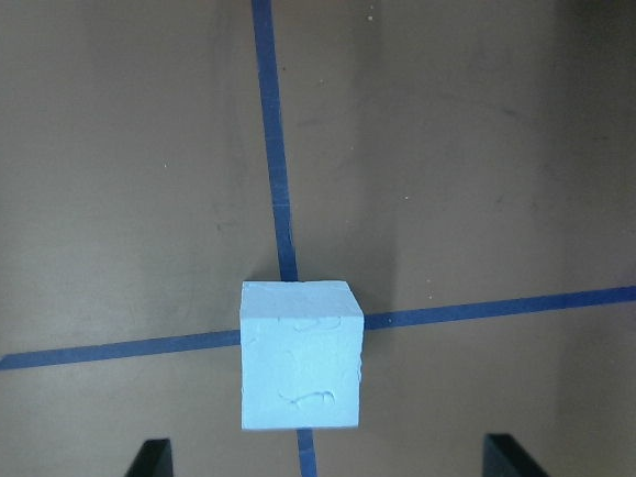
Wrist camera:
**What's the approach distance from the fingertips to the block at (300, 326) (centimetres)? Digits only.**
8.1

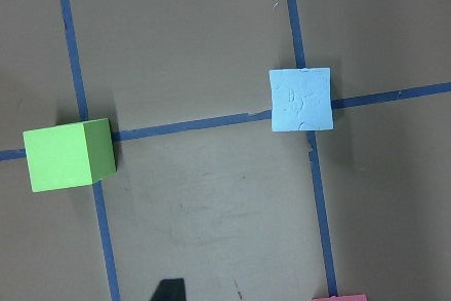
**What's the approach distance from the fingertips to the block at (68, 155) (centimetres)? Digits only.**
29.7

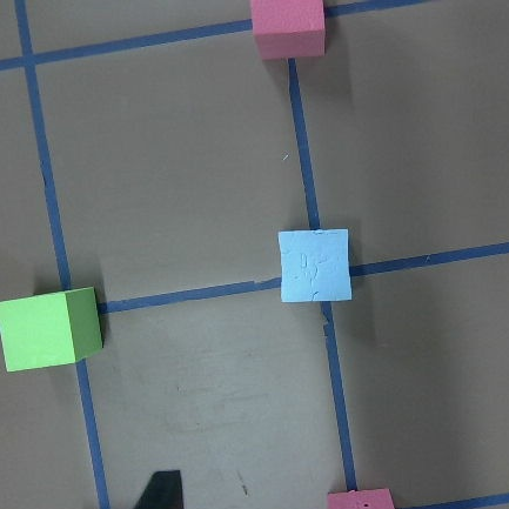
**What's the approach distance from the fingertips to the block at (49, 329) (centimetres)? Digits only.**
29.7

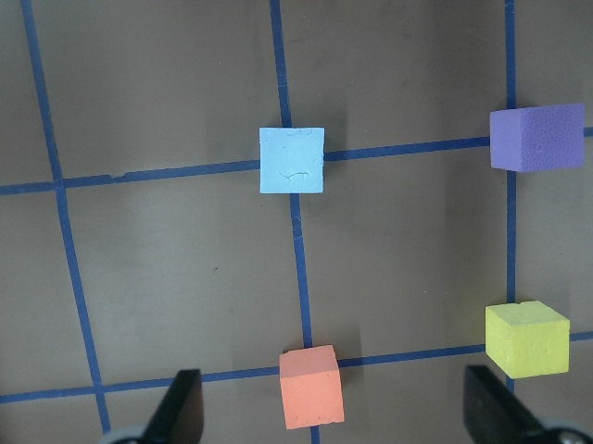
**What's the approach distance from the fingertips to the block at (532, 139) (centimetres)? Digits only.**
24.1

